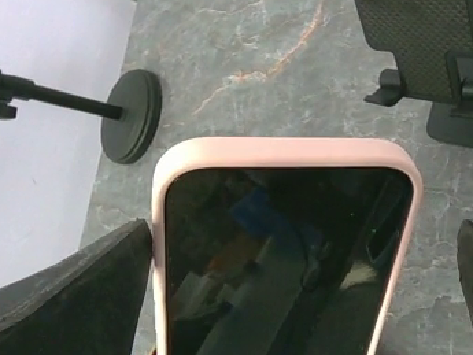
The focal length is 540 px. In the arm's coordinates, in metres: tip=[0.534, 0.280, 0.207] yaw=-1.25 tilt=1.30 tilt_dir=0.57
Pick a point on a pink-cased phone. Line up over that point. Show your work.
Pink-cased phone: at (254, 154)
Going straight down, the gripper lands at: (304, 233)
Offset right in the picture ≈ 0.005 m, after correcting for the viewing angle (in raw pixels, the point is left of the landing spot)
Offset up in the picture ≈ 0.016 m
Picture right, in the arm's axes = (cos(yaw), sin(yaw)) = (cos(-1.25), sin(-1.25)) = (0.315, -0.949)
Picture up, in the arm's axes = (-sin(yaw), cos(yaw)) = (0.949, 0.315)
Move = offset right × picture right + offset up × picture up = 0.005 × (0.315, -0.949) + 0.016 × (0.949, 0.315) = (0.017, 0.000) m
Goal = tip + move = (0.534, 0.280) + (0.017, 0.000) = (0.551, 0.280) m
Length of the move = √(0.017² + 0.000²) = 0.017 m
Already lined up (within 0.02 m)? 0.017 < 0.02, so yes
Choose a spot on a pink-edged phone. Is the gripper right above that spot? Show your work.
Pink-edged phone: at (281, 233)
Going straight down, the gripper lands at: (304, 233)
Offset right in the picture ≈ -0.004 m
Offset up in the picture ≈ 0.000 m
Picture right, in the arm's axes = (cos(yaw), sin(yaw)) = (cos(-1.25), sin(-1.25)) = (0.315, -0.949)
Picture up, in the arm's axes = (-sin(yaw), cos(yaw)) = (0.949, 0.315)
Move = offset right × picture right + offset up × picture up = -0.004 × (0.315, -0.949) + 0.000 × (0.949, 0.315) = (-0.001, 0.004) m
Goal = tip + move = (0.534, 0.280) + (-0.001, 0.004) = (0.533, 0.284) m
Length of the move = √((-0.001)² + 0.004²) = 0.004 m
Lined up (within 0.02 m)? 0.004 < 0.02, so yes
